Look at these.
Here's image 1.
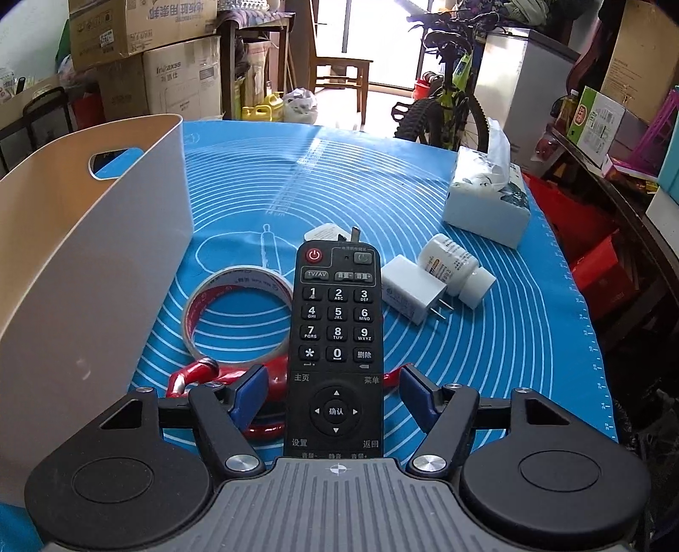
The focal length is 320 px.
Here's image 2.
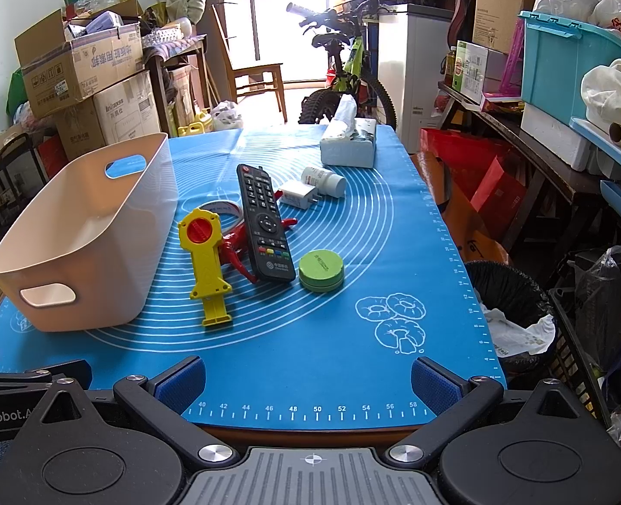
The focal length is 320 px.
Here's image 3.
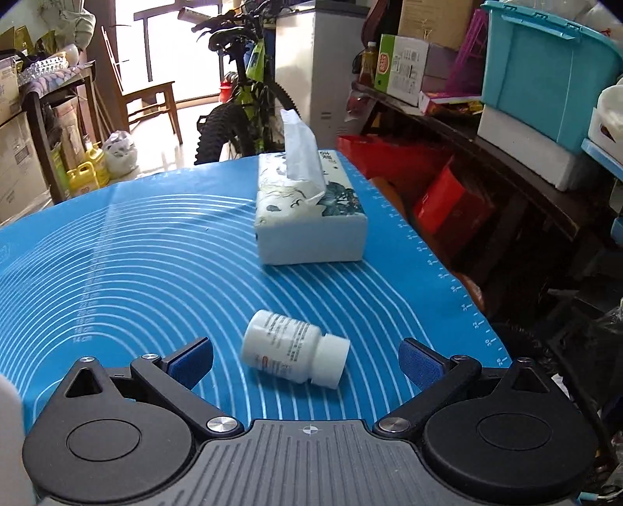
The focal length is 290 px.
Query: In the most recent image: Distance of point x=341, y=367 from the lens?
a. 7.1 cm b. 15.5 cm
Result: b
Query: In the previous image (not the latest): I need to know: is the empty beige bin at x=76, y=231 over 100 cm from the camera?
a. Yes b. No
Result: b
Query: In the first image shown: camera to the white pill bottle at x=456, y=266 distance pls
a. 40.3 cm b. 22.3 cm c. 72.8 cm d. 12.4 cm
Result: b
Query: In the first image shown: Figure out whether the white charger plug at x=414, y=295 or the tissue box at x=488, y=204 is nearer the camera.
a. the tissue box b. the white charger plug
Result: b
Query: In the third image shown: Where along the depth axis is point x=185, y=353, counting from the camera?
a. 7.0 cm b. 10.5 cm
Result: b
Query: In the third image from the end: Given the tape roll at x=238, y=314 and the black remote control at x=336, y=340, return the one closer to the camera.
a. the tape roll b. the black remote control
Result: b
